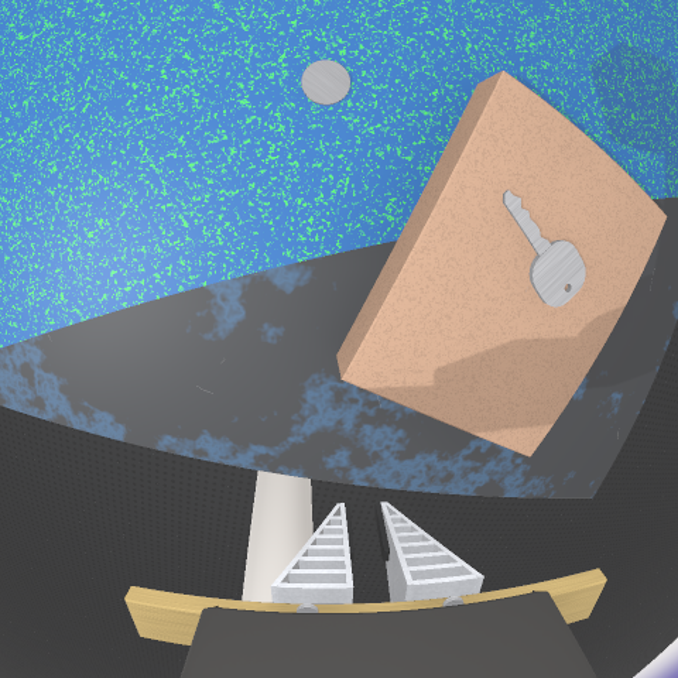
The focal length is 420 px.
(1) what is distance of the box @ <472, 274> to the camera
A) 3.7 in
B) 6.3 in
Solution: B) 6.3 in
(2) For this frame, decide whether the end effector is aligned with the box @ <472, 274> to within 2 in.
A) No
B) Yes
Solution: A) No
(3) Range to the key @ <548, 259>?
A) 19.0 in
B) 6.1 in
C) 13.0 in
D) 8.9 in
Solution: B) 6.1 in
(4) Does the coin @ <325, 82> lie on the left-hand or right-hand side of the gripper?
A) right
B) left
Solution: B) left
